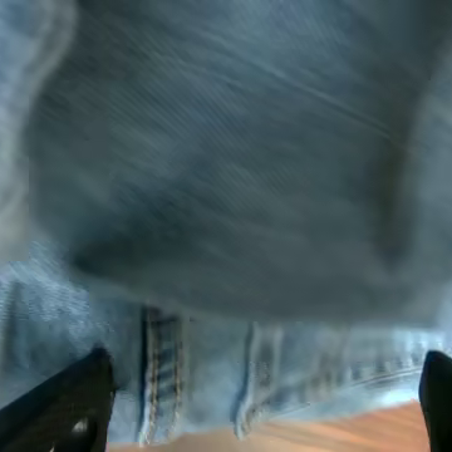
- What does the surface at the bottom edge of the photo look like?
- A brown, wood-like surface.
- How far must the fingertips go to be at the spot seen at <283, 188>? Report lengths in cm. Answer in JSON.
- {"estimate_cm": 4.6}
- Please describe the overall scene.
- Blue denim fabric fills most of the view, with a blurred, darker fold close to the camera and lighter, stitched seams below it. Dark gripper tips appear in the lower left and lower right corners. A strip of brown surface shows along the bottom edge.
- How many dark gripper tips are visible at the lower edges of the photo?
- Two dark gripper tips are visible.
